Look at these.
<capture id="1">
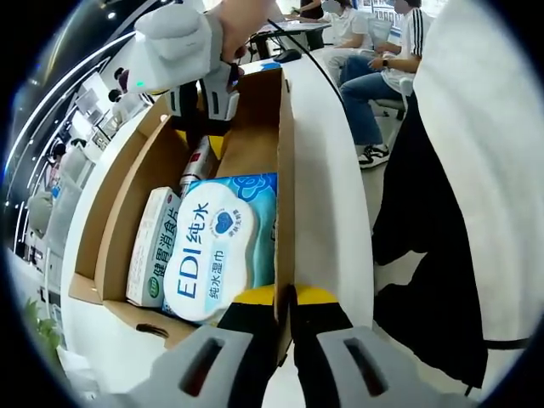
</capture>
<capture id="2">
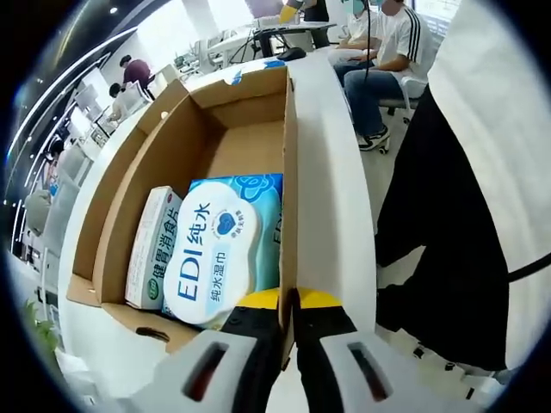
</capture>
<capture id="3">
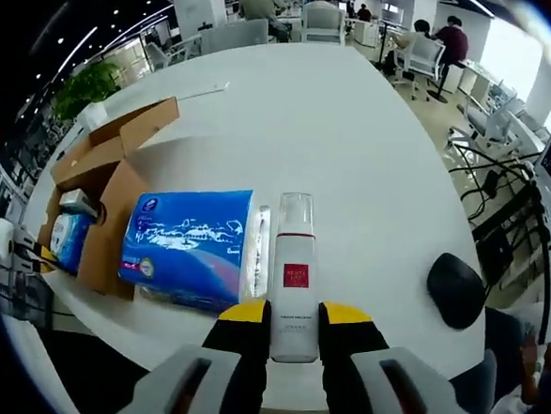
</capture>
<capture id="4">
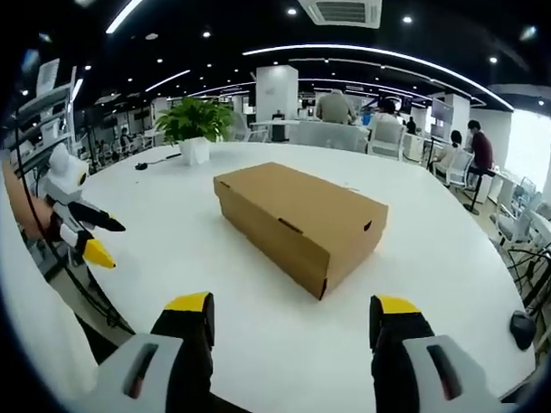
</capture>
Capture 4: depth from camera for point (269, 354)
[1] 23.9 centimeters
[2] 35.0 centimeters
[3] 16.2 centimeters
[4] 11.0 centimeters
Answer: 3
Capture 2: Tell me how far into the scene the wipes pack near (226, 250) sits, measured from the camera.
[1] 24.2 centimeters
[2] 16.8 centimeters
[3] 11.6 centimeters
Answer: 3
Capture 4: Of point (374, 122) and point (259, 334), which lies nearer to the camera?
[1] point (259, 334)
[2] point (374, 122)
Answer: 1
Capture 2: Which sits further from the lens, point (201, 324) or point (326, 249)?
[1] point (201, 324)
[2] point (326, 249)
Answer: 2
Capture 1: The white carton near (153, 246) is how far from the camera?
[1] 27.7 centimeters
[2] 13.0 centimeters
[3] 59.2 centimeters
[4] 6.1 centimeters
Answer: 2
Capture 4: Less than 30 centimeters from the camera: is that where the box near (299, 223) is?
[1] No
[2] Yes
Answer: 2
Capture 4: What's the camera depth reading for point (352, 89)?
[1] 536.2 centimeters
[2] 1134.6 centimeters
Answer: 1
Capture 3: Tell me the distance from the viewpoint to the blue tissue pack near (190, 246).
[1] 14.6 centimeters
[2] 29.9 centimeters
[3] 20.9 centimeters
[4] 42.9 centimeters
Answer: 1
